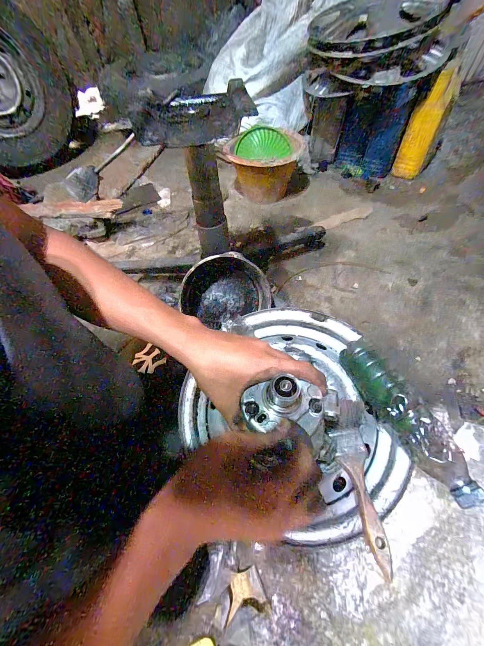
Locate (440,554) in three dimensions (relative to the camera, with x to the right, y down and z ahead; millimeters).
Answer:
(267, 312, 350)

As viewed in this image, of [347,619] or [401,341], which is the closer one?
[347,619]

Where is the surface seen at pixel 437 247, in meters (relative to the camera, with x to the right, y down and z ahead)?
(0.588, -0.227, 0.784)

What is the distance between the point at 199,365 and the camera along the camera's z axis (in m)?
0.29

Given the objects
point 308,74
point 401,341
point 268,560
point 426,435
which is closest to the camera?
point 426,435

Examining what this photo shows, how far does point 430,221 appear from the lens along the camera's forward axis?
84.3cm

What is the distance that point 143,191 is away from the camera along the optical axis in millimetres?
1029

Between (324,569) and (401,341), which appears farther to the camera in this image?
(401,341)

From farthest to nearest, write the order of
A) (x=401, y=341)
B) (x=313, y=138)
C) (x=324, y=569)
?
1. (x=313, y=138)
2. (x=401, y=341)
3. (x=324, y=569)

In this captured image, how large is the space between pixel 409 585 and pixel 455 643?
7.0cm

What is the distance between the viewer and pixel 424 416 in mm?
346

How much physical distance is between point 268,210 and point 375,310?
0.52 meters

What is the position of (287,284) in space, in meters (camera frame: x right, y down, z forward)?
(0.131, -0.111, 0.743)

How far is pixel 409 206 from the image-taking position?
2.911 ft

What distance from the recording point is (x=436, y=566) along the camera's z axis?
345 mm

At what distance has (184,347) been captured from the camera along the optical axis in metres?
0.28

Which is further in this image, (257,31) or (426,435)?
(257,31)

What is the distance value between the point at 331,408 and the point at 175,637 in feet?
1.40

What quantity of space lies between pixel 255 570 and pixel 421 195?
1153 mm

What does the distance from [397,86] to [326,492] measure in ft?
3.68

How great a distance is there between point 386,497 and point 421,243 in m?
0.75

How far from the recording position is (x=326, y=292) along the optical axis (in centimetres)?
72.8

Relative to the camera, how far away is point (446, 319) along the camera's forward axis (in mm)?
642
